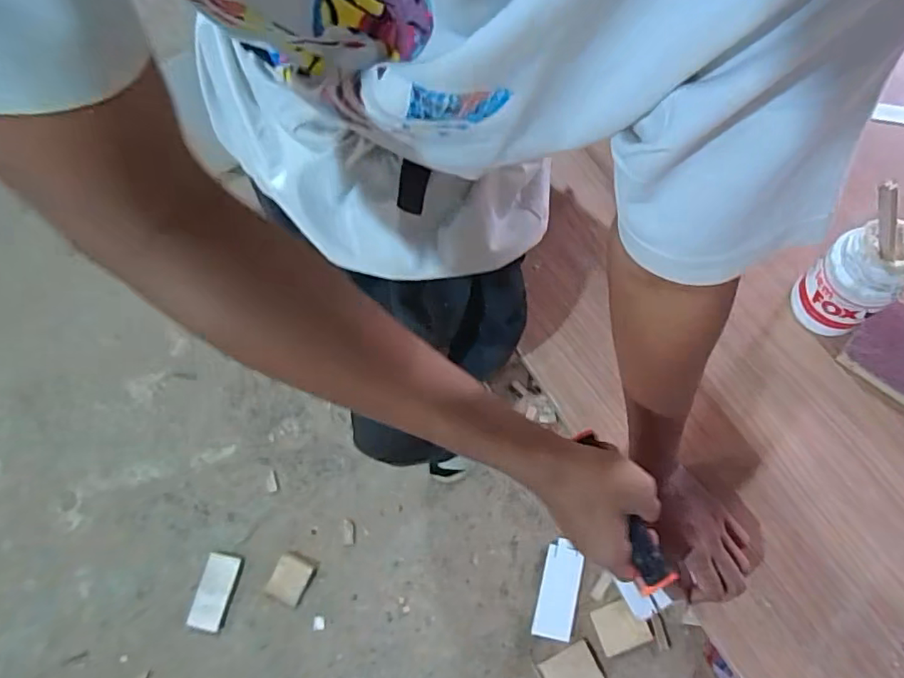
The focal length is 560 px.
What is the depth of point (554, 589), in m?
1.207
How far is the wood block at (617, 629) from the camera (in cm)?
119.6
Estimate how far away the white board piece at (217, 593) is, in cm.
122.8
